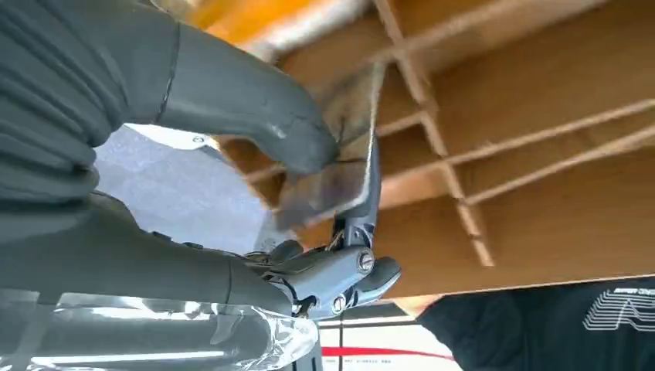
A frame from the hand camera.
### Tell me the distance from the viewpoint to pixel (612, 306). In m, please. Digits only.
0.614

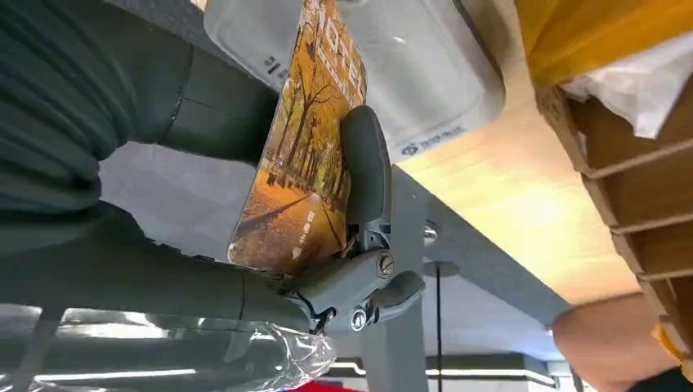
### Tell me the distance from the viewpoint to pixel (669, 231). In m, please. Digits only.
0.141

